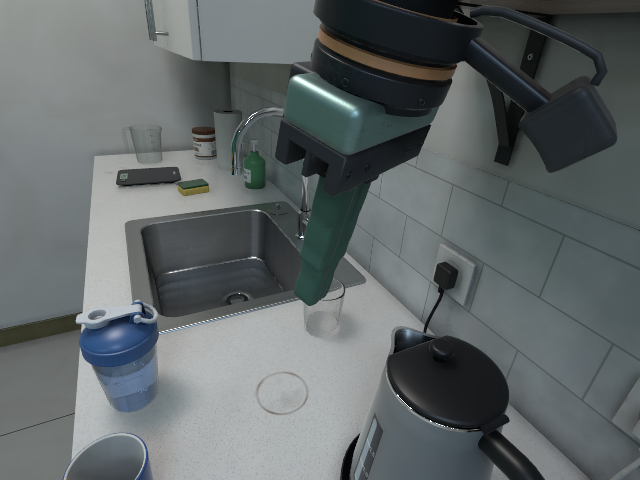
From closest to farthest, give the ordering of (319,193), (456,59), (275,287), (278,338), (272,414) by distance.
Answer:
1. (456,59)
2. (319,193)
3. (272,414)
4. (278,338)
5. (275,287)

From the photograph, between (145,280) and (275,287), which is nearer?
(145,280)

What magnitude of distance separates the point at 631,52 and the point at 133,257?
984mm

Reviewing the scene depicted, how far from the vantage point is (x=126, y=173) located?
142.6 cm

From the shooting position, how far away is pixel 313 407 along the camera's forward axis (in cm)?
58.6

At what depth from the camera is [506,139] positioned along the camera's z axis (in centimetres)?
52.6

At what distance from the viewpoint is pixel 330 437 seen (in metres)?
0.543

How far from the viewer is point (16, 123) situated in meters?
1.500

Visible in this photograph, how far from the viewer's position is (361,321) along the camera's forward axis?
0.774m

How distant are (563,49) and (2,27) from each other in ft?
5.861

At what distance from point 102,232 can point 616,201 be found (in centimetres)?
112.4

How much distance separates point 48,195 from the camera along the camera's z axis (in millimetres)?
1659

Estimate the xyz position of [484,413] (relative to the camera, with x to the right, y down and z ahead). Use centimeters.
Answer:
(14.6, 15.4, 33.5)

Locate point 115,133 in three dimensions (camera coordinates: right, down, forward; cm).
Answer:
(-90.6, -47.2, 166.9)

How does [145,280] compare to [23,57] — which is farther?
[23,57]

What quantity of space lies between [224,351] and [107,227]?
0.631 m

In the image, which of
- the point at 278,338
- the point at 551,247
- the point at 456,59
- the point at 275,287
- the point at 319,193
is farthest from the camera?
the point at 275,287

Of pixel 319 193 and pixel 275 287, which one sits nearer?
pixel 319 193

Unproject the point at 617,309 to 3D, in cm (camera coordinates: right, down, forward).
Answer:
(35.3, 8.2, 44.7)

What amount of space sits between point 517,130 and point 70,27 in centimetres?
167.6

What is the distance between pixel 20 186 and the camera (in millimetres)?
1599

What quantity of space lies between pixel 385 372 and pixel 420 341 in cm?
7.4

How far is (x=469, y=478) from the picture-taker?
0.354 m
